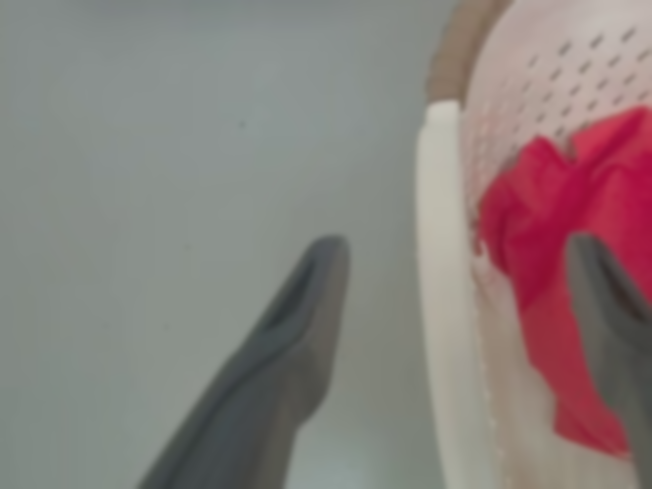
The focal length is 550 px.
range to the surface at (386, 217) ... 29.6 cm
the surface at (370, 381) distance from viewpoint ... 28.1 cm
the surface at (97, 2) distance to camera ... 35.2 cm
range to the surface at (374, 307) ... 28.7 cm
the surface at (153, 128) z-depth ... 32.9 cm
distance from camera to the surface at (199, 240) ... 31.2 cm
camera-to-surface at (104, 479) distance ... 29.6 cm
